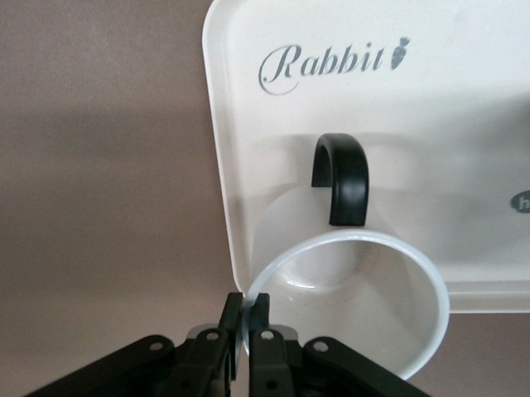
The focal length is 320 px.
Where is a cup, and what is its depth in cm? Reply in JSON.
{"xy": [352, 284], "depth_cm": 21.3}
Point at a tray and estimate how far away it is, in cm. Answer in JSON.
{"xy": [424, 78], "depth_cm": 18.7}
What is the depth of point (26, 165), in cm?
23.2
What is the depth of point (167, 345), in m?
0.111
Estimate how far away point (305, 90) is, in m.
0.195
